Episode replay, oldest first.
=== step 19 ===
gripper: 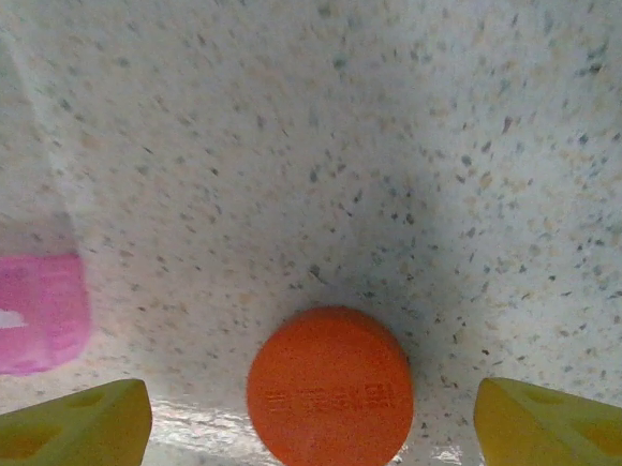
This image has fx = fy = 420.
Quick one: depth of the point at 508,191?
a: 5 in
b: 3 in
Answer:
a
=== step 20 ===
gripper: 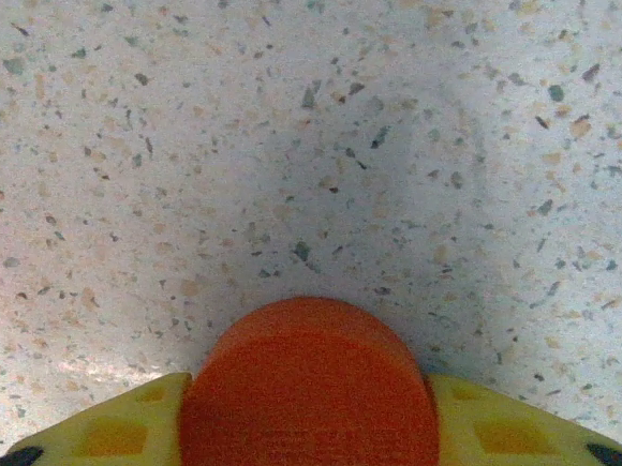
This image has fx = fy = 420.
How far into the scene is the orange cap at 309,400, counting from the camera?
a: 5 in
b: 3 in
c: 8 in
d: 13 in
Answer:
b
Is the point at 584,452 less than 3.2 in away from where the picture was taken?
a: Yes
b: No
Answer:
a
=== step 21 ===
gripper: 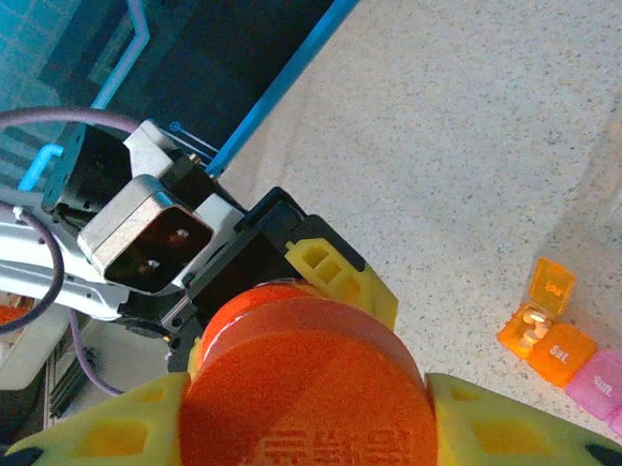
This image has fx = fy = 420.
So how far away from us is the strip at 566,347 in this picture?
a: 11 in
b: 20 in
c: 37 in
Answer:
a
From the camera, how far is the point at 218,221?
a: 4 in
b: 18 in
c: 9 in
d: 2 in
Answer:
c
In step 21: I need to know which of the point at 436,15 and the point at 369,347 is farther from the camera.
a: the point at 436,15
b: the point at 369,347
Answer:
a
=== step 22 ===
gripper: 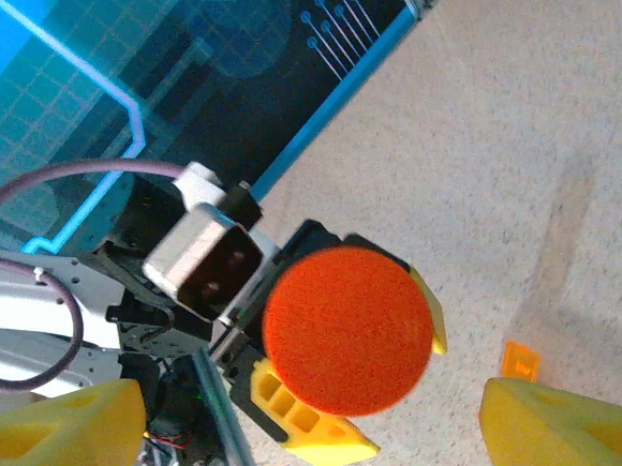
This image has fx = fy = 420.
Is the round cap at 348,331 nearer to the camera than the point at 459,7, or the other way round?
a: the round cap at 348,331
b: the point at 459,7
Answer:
a
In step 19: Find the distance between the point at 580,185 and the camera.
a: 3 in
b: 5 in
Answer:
b
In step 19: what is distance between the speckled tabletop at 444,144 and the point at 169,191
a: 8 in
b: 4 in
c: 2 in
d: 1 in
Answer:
b
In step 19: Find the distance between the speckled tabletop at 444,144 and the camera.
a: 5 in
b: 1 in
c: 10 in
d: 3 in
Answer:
a
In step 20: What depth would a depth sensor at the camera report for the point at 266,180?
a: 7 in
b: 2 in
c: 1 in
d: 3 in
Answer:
d
